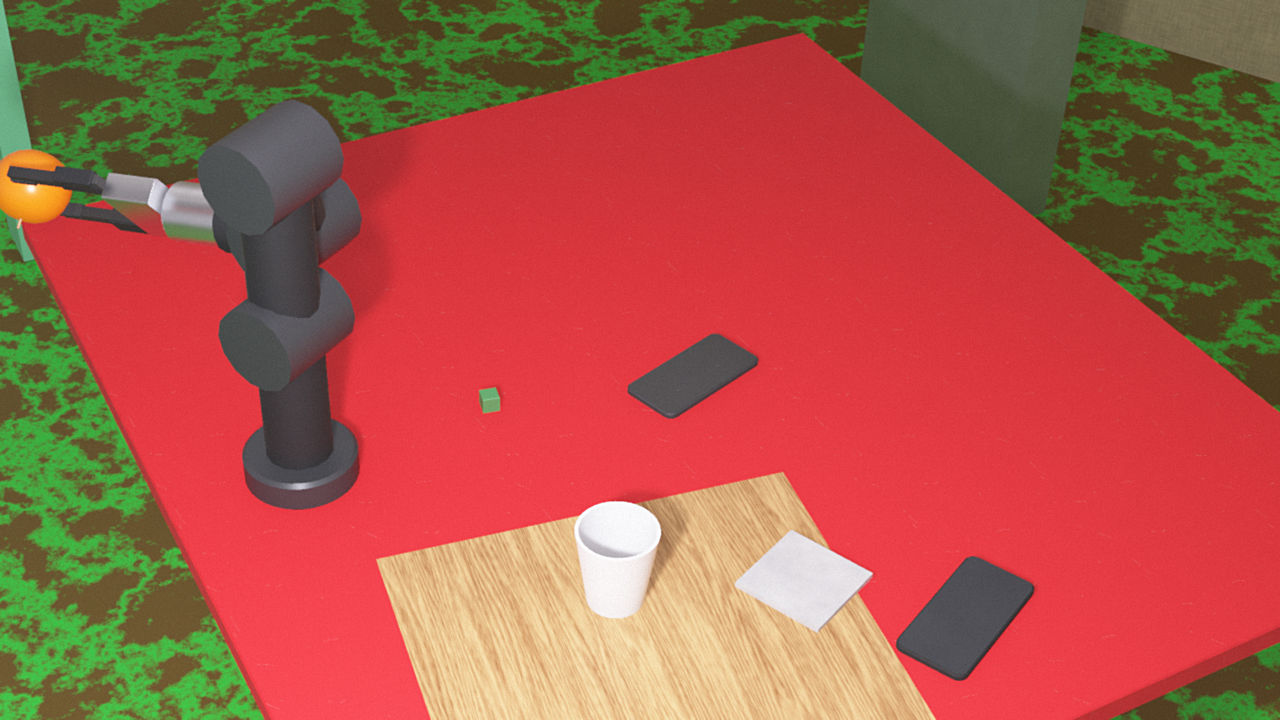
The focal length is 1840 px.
Depth difference? pixel 130,658 vs. pixel 1272,555. (Unit: meters) Just the number.
0.67

Calculate the distance from the phone at 965,618 to the block at 489,400. (Unit: meters) Just the number.
0.55

Identify the one closer to the camera: the tile at 804,580 or pixel 1097,220.
tile at 804,580

Pixel 1205,146 is how far from the camera, in meters? Just the number.
3.67

Which is farther from the spot the photo was taken from, the block at 489,400 or pixel 359,122?
pixel 359,122

Estimate the distance between the camera and the phone at 965,618. (Unit: meters) Just the number.
1.74

Pixel 727,69 is how far from the camera, in meters? Just the number.
2.58

